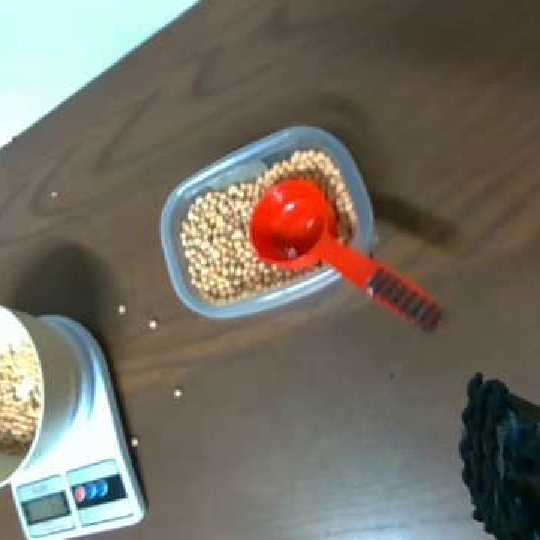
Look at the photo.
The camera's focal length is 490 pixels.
How much lateral travel brings the tool tip in line with the round red plastic scoop at (294, 240)? No need to be exact. Right: 7 centimetres.
Is the round red plastic scoop at (294, 240) beyond where the jaws end up after a 60 centimetres advance along their pointing direction? True or false? False.
